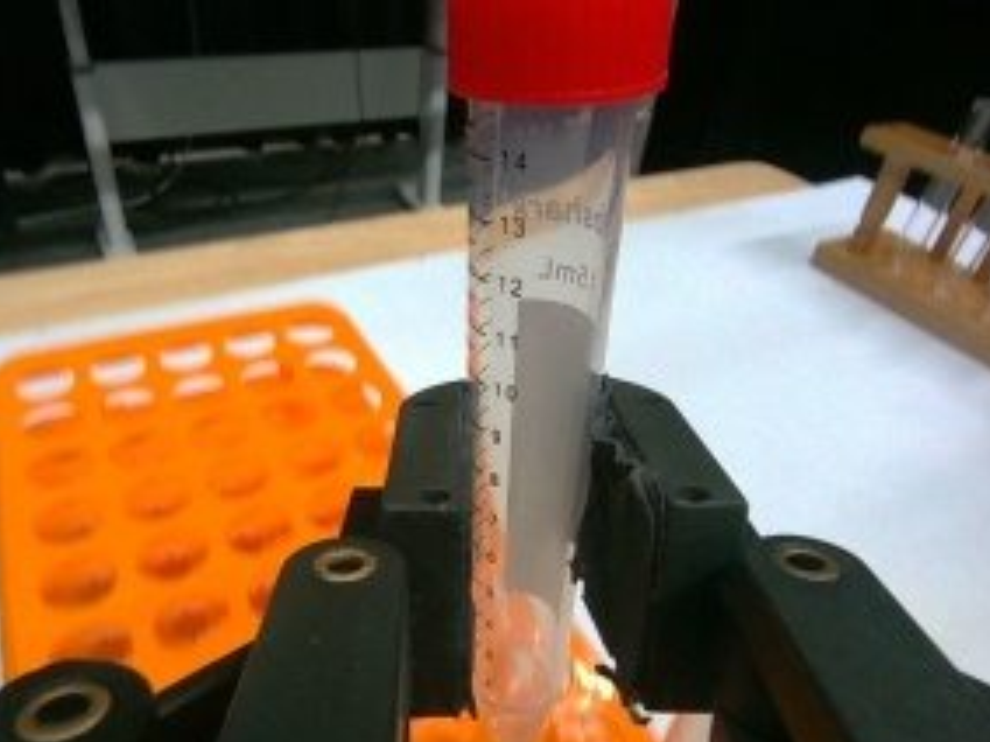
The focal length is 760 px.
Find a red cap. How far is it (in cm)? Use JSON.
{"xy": [536, 50], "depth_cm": 6.1}
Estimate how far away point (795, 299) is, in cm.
43.8
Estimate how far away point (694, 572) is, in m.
0.077
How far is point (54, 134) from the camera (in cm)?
184.0
